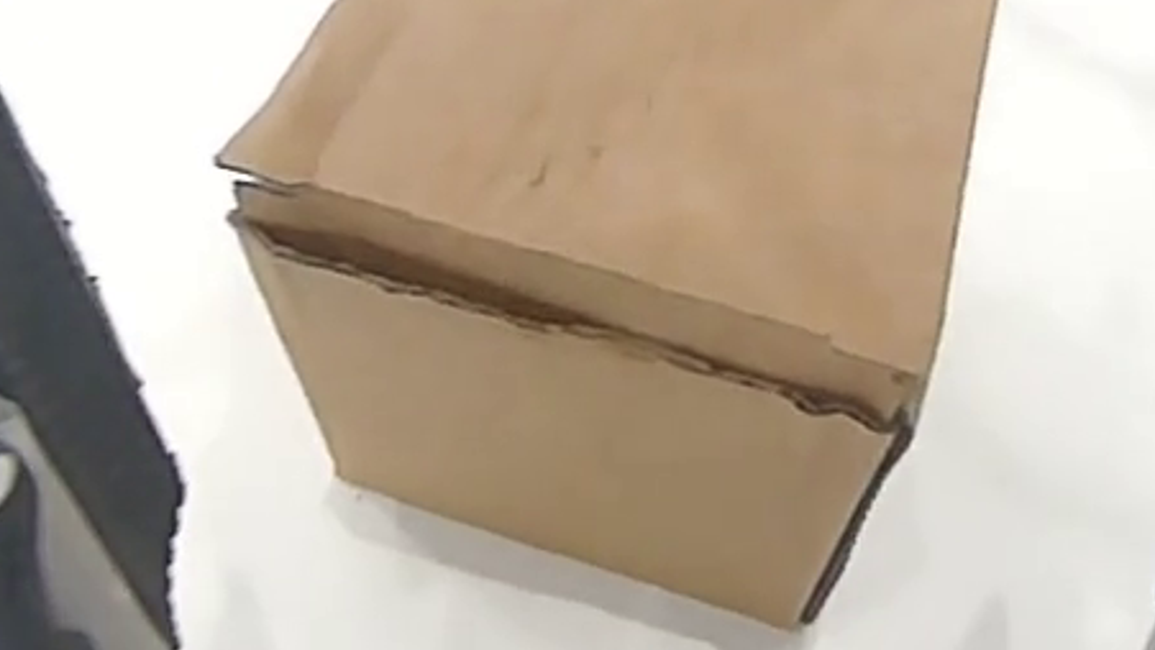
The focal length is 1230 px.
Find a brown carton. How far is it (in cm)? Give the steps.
Position in the image: (605, 188)
Opposite edges: (260, 110), (946, 291)
Apparent size = √((946 − 260)² + (291 − 110)²) = 709 px
Real size ≈ 8.1 cm
Distance from the camera = focal length × real size ÷ apparent size = 1230 × 8.1 ÷ 709 = 14.1 cm
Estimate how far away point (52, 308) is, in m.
0.097
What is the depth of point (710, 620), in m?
0.198
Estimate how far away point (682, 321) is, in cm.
13.4
